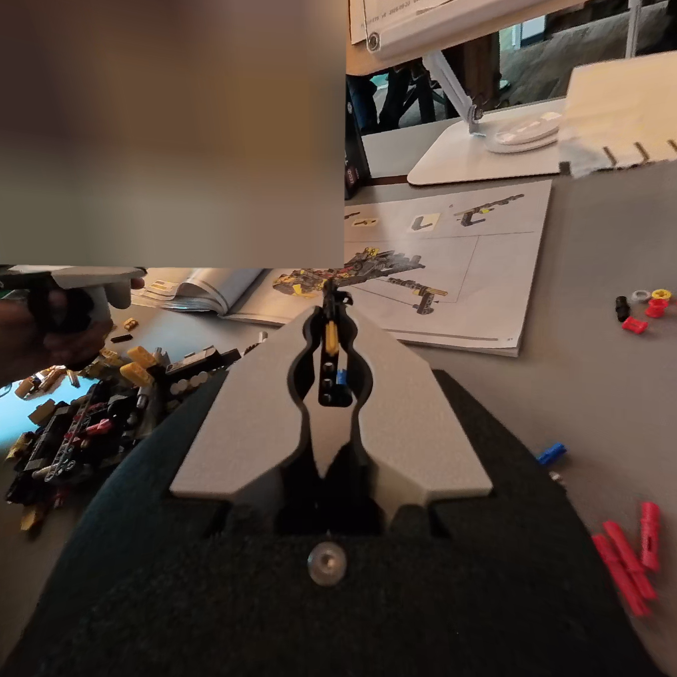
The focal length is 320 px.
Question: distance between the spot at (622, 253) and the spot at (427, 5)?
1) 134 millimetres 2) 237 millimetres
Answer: 2)

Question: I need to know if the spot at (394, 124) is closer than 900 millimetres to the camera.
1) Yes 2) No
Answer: 2)

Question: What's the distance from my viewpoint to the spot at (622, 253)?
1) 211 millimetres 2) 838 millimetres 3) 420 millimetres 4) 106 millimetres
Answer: 1)

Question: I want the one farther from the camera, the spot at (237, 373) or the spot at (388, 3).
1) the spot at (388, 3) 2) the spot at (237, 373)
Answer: 1)

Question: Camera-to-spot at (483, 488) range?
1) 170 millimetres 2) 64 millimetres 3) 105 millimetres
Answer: 2)

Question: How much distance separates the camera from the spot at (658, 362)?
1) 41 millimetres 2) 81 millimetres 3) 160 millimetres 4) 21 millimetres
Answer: 3)

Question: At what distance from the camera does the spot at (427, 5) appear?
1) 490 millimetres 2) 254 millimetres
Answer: 2)

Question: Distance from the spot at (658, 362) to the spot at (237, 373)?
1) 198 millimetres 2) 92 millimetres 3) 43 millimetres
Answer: 1)

